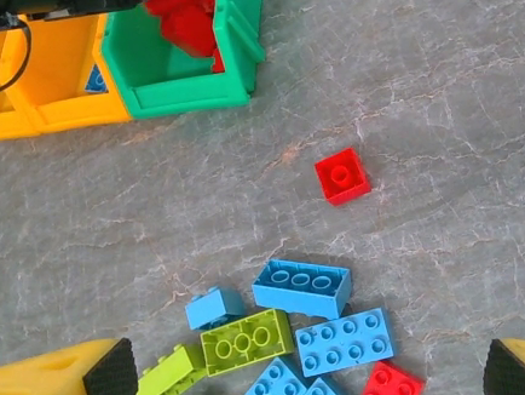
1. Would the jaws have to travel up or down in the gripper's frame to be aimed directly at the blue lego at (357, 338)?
It's down.
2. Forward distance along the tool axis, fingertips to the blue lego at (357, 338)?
Roughly 16.9 cm.
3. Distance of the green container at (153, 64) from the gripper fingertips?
Approximately 41.5 cm.
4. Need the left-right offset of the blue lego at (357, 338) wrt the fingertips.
3.3 cm to the right, approximately.
